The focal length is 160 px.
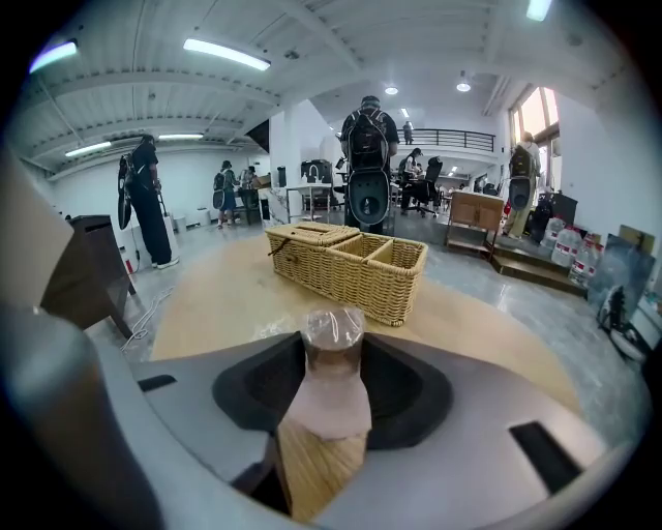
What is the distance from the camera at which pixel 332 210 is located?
128.73 inches

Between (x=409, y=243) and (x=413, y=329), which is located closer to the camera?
(x=413, y=329)

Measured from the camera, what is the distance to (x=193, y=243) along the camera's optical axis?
236.4 cm

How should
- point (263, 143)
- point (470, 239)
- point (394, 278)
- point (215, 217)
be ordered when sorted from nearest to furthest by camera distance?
1. point (394, 278)
2. point (470, 239)
3. point (263, 143)
4. point (215, 217)

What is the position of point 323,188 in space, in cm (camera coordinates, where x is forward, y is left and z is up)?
(257.7, 17.9, 122.4)

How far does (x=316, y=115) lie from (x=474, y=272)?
473.9cm

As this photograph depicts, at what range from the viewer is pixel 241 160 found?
4.85m

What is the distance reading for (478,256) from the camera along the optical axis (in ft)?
5.39

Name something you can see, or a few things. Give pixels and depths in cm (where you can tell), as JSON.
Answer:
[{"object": "wicker basket", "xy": [347, 260], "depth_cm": 22.5}, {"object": "small container", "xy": [334, 388]}]

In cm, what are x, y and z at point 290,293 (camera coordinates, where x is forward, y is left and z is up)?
(29.8, 8.5, -6.7)

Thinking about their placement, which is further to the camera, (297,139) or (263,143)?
(263,143)

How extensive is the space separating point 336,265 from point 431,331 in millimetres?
178

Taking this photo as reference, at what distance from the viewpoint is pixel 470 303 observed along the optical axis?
247 millimetres

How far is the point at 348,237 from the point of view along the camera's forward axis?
300 millimetres

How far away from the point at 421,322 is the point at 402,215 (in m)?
2.60

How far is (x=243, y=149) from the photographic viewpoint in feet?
15.61

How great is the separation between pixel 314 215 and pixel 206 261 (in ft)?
8.59

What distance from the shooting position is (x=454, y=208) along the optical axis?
160.9cm
